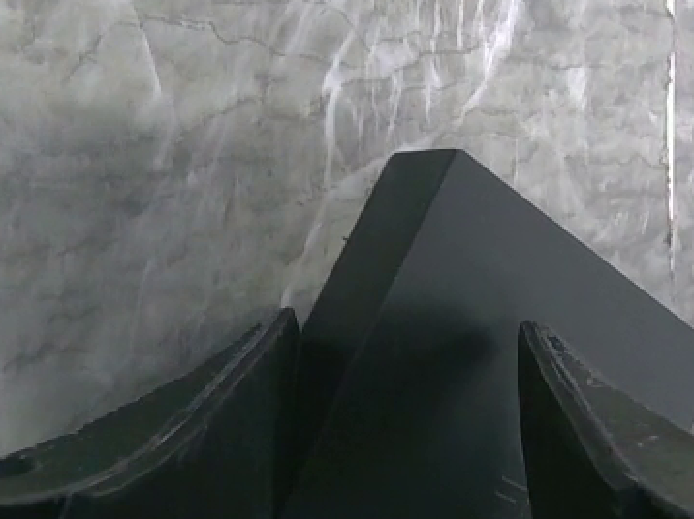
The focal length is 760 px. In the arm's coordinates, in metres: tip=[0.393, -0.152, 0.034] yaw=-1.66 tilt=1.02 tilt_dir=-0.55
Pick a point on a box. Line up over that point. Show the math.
Box: pixel (441, 361)
Going straight down, the gripper lands at: (407, 337)
Gap right in the picture ≈ 0.003 m
Gap up in the picture ≈ -0.004 m
Picture right, in the arm's axes = (cos(yaw), sin(yaw)) = (cos(-1.66), sin(-1.66)) = (-0.089, -0.996)
Picture up, in the arm's axes = (-sin(yaw), cos(yaw)) = (0.996, -0.089)
Move = gap right × picture right + gap up × picture up = 0.003 × (-0.089, -0.996) + (-0.004) × (0.996, -0.089) = (-0.004, -0.003) m
New position = tip + move = (0.393, -0.152) + (-0.004, -0.003) = (0.389, -0.155) m
Distance to move = √((-0.004)² + (-0.003)²) = 0.005 m
Lined up before moving (within 0.02 m)? 0.005 < 0.02, so yes
